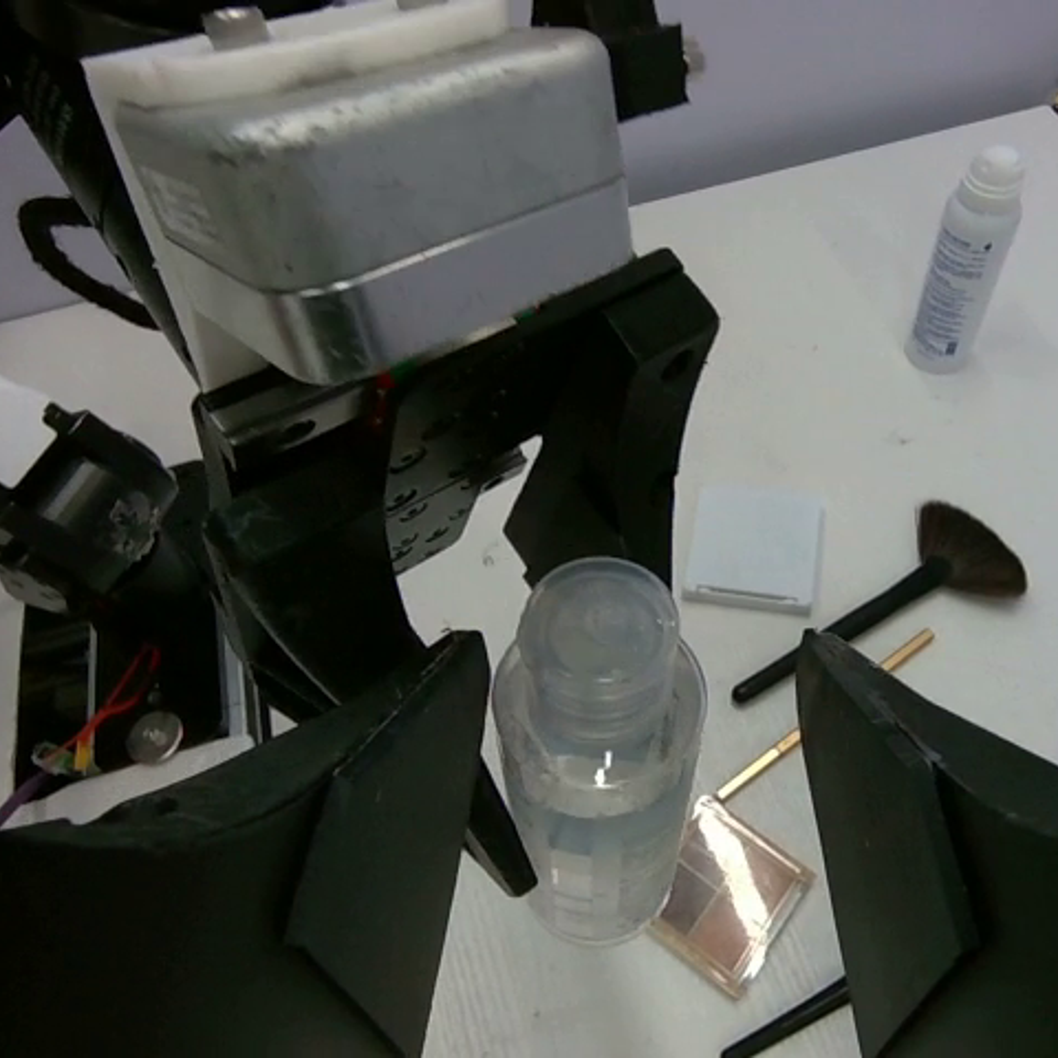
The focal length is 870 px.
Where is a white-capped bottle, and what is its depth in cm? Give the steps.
Location: (981, 219)
Endpoints: (936, 248), (999, 269)
Size in the image = sqrt((999 - 936)**2 + (269 - 248)**2) = 66 px
Actual size ~ 3.8 cm
Distance from the camera = focal length * actual size / size in the image = 870 * 3.8 / 66 = 50.1 cm
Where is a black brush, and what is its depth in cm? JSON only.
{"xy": [966, 560], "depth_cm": 49.9}
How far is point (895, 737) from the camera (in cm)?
9.3
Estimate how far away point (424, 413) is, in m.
0.143
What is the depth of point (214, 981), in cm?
6.1
